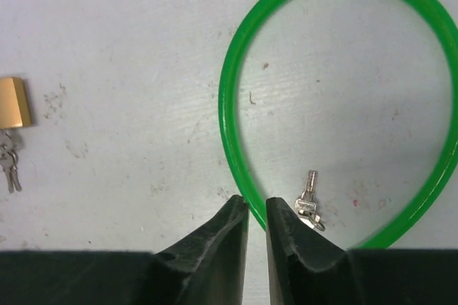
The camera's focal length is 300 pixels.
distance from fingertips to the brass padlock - 10.9 inches.
